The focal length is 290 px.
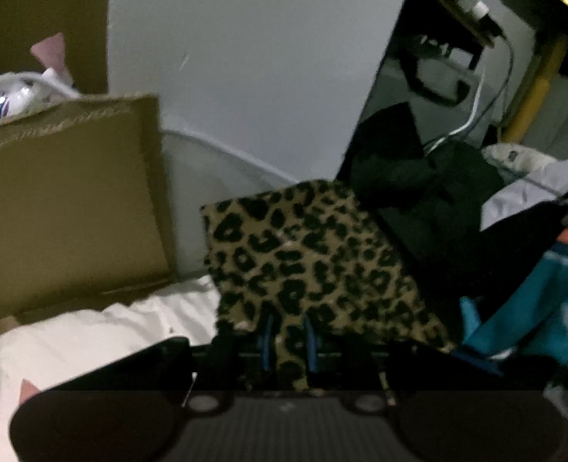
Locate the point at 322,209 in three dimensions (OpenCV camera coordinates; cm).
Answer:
(3.6, -2.0, 26.7)

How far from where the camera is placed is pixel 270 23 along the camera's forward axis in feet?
0.500

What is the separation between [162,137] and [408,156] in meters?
0.306

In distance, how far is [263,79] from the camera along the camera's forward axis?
0.596ft

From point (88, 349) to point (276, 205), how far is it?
0.712 ft

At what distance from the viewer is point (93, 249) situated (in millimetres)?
197

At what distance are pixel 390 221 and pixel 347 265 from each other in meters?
0.101

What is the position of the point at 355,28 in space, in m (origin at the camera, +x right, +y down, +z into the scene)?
(0.056, -0.163, 0.179)

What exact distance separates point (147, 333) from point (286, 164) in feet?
0.634

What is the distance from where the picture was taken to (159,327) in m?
0.220

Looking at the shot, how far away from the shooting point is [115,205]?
0.556 feet

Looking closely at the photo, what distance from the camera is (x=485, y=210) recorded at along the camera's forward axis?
0.338 m

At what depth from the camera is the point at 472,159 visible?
35.1 cm

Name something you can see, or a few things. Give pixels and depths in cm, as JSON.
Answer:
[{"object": "white bedding", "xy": [109, 328], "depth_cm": 20.7}]

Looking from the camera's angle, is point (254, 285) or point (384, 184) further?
point (384, 184)

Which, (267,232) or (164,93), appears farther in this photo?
(267,232)

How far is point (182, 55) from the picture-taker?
5.56 inches

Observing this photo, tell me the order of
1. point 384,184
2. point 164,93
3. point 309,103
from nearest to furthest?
point 164,93 → point 309,103 → point 384,184
